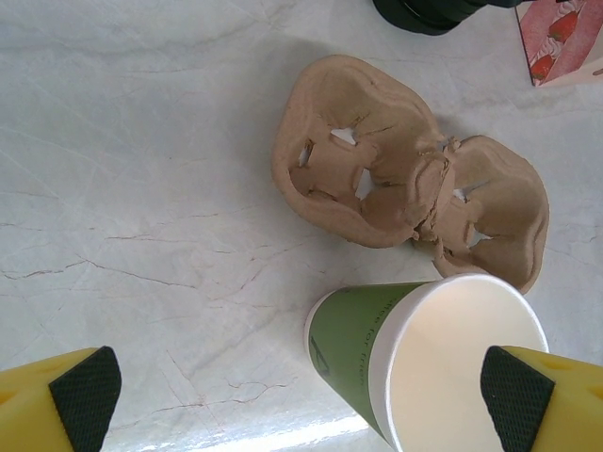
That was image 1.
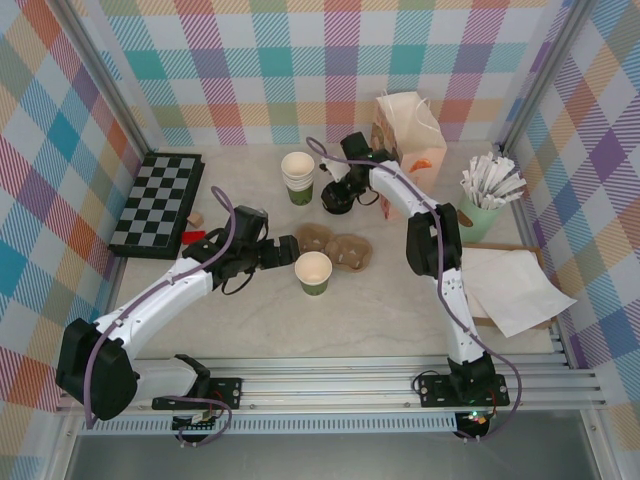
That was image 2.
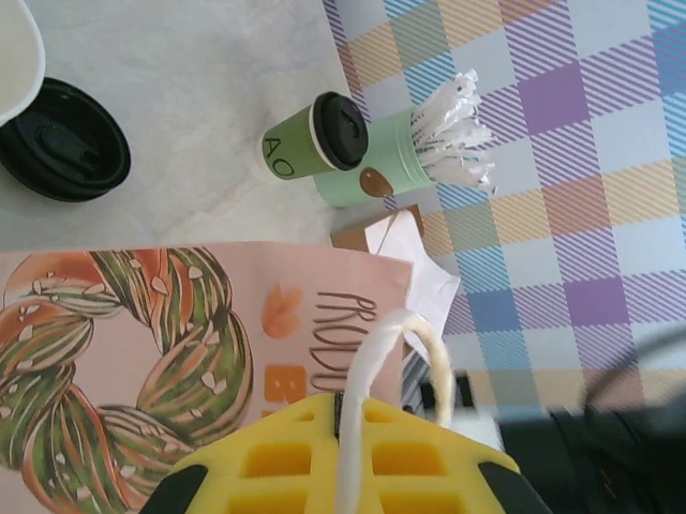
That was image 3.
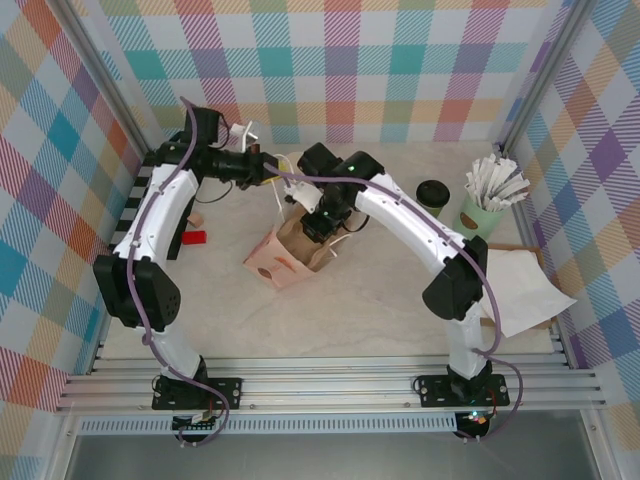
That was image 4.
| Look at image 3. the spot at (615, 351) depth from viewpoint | 29.2 inches |
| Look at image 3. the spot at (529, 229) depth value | 29.1 inches |
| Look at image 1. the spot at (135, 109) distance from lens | 8.3 inches |
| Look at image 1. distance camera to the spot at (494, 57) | 12.8 inches |
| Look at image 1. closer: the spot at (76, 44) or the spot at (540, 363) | the spot at (540, 363) |
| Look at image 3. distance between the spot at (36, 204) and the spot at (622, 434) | 15.2 inches |
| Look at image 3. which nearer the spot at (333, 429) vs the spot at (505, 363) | the spot at (333, 429) |
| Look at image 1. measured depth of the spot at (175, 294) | 8.3 inches |
